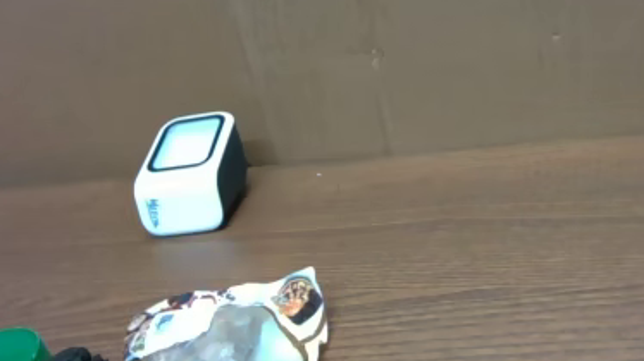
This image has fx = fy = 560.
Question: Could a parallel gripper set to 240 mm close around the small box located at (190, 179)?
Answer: Yes

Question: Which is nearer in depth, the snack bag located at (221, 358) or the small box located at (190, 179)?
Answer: The snack bag

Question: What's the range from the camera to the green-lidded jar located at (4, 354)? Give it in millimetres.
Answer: 293 mm

